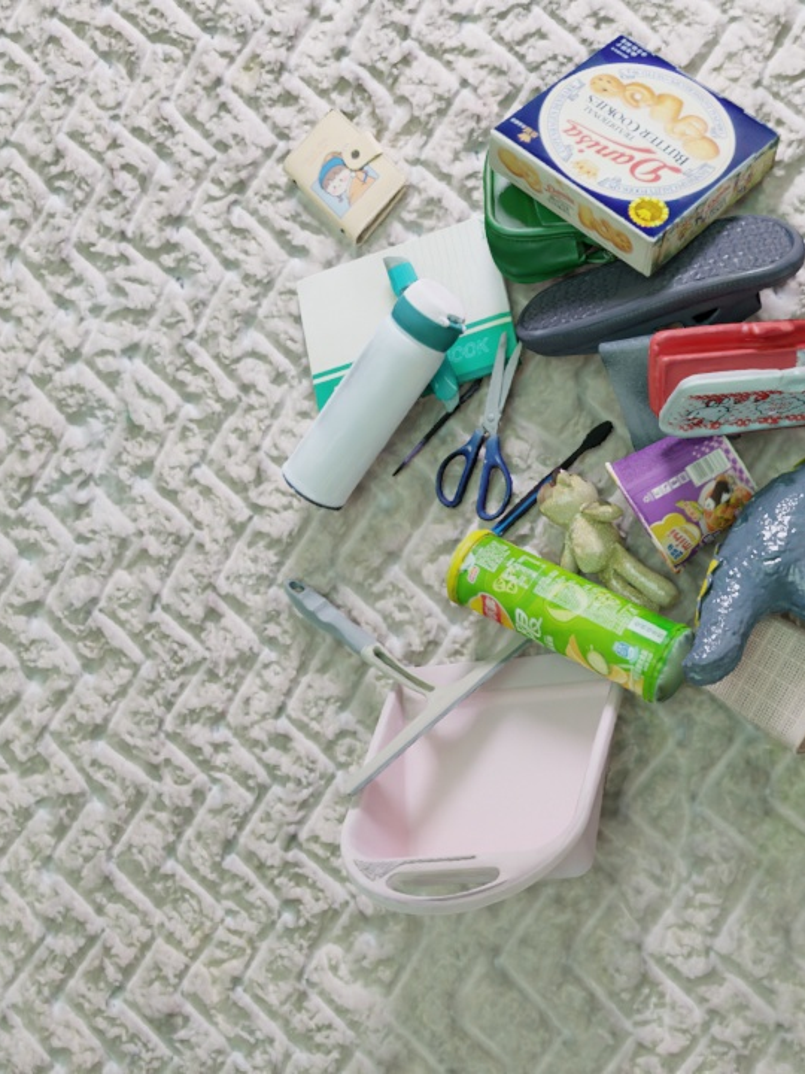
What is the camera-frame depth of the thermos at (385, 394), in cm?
123.5
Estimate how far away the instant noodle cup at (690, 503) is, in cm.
115.6
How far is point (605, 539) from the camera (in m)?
1.161
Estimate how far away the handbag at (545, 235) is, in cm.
121.4
